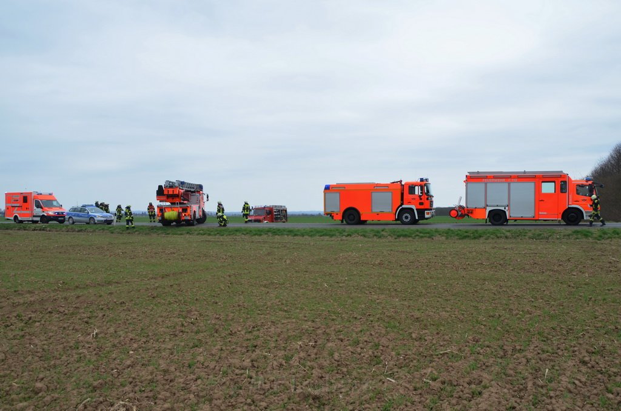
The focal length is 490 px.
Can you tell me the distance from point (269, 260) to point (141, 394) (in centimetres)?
1029

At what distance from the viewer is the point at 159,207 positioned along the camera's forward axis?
3097cm

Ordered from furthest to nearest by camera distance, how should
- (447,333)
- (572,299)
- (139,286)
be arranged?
(139,286) > (572,299) > (447,333)

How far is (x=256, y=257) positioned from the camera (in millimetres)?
16594

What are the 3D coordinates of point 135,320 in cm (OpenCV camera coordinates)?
(-292, 193, 816)

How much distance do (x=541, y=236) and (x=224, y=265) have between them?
13904mm

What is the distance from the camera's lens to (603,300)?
30.0 ft

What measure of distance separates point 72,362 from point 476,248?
14.6 metres

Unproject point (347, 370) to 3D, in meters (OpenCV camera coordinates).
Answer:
(0.45, 2.00, 5.95)

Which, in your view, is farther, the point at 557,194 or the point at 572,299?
the point at 557,194

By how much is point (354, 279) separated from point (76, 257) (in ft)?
34.1

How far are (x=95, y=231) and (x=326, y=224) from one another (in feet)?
47.2

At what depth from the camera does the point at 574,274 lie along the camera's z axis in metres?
12.0

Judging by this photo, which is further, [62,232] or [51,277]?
[62,232]

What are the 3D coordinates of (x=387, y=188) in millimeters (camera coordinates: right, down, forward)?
(4657, -1049, 29641)

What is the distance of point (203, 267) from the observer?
14.4 meters

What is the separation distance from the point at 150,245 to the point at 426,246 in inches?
457

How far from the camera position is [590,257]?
48.8 feet

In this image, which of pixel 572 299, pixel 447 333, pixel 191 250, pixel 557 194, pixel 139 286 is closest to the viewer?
pixel 447 333

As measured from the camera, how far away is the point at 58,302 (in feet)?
31.2

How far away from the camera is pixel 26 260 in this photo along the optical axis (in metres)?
15.9

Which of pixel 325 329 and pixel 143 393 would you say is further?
pixel 325 329

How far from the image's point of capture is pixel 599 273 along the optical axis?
12.1 m
